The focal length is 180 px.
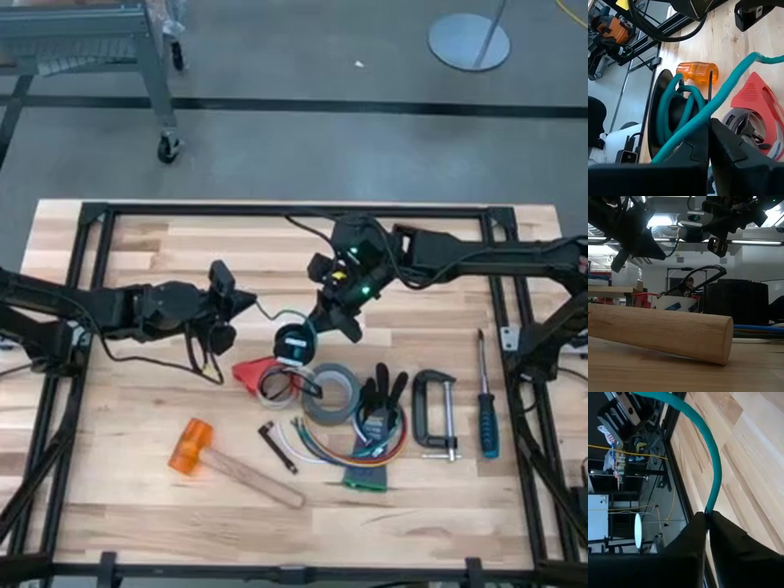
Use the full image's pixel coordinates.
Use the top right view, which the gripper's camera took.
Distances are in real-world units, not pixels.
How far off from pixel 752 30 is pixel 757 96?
7.99 inches

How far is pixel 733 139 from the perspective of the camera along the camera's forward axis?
2.94 inches

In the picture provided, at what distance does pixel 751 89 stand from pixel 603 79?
3.583 metres

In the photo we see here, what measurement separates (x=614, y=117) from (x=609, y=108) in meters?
0.338

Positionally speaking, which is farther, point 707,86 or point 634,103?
point 634,103

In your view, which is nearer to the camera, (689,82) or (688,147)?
(688,147)

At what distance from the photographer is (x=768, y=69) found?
1.055 feet

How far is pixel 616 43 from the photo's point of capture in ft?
2.487

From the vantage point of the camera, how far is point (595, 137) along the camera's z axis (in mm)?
801

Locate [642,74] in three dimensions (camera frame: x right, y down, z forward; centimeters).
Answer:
(-60.1, -31.9, 244.5)

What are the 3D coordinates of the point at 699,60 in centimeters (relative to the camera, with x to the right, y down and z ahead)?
(3.5, -9.9, 46.4)

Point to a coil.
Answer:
[676,109]

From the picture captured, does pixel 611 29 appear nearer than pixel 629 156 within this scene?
No

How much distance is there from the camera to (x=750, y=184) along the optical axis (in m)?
0.048

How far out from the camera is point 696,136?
0.077m

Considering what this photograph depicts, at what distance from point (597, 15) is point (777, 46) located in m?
3.469

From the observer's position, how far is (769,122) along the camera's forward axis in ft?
0.739

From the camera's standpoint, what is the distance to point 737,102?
0.269 metres
